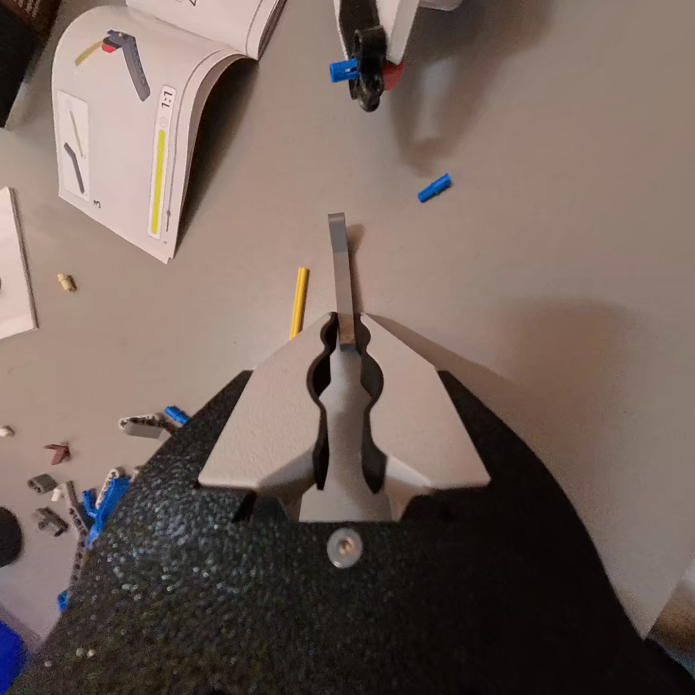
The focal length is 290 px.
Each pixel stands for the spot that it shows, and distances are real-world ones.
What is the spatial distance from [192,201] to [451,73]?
6.13 inches

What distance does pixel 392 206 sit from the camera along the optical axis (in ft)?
0.490

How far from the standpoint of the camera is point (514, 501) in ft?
0.200

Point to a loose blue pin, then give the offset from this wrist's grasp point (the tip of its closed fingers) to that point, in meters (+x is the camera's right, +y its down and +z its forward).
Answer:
(434, 187), offset (0.042, -0.062, -0.014)

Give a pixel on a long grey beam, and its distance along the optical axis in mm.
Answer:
[340, 263], 147 mm

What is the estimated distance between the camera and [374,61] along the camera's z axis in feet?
0.302

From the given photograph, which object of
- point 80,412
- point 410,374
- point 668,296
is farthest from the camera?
point 80,412

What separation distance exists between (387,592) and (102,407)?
22.6cm

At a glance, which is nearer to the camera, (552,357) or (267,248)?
(552,357)

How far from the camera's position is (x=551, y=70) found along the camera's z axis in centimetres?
13.2

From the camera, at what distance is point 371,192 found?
152 mm

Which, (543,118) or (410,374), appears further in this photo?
(543,118)

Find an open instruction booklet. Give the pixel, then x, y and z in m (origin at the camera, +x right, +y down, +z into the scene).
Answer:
(131,113), at (-0.118, -0.128, 0.160)

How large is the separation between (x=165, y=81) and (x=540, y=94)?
0.184 metres

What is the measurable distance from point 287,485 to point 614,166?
0.181 m

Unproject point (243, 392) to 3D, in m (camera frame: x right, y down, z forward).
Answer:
(-0.031, 0.014, 0.088)

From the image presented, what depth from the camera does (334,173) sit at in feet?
0.512

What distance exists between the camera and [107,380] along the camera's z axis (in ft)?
0.634

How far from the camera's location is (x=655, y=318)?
0.406ft

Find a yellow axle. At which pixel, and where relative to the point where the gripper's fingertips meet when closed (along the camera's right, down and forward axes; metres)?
[299, 300], offset (-0.026, -0.011, 0.004)

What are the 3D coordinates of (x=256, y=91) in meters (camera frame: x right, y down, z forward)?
(-0.052, -0.146, 0.166)
